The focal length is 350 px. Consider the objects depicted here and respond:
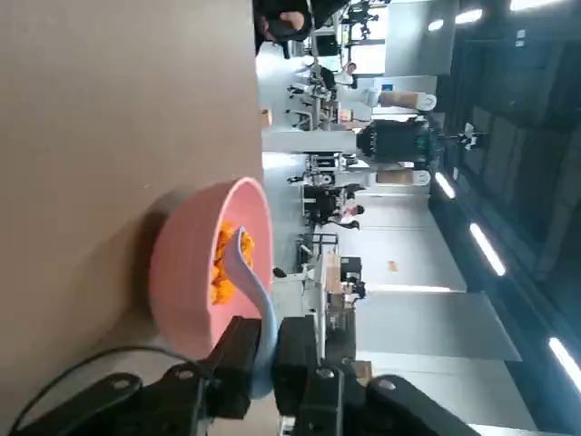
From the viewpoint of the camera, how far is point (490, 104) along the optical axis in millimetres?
6291

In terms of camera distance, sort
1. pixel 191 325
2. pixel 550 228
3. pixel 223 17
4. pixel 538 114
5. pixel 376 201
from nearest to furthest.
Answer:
pixel 191 325 < pixel 223 17 < pixel 550 228 < pixel 538 114 < pixel 376 201

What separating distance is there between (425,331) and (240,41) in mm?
6096

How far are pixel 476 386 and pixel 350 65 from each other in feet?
20.27

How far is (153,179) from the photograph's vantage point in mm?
227

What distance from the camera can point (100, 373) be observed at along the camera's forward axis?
180mm

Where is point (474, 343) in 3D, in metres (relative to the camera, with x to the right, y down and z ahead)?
(2.828, 1.908, 5.445)

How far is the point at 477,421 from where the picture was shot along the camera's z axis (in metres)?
4.48

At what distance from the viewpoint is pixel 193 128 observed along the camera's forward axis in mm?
284

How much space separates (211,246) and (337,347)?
2.63 m

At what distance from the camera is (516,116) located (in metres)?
5.47

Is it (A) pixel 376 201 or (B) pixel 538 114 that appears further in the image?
(A) pixel 376 201

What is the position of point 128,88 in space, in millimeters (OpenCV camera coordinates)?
(-94, -76, 198)

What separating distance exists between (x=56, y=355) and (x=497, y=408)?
5.77m

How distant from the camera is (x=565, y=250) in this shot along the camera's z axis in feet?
13.75

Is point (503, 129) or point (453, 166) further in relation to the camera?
point (453, 166)

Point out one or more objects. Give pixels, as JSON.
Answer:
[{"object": "handle", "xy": [268, 336]}]

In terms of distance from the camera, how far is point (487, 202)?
622.9 cm
